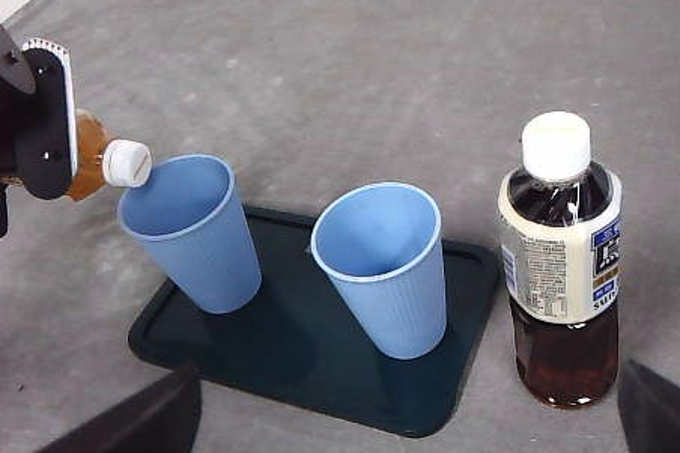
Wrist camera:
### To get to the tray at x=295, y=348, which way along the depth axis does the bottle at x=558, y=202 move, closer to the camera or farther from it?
farther

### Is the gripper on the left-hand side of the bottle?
Yes

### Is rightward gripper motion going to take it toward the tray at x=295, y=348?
No

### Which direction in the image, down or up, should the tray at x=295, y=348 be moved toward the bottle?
up

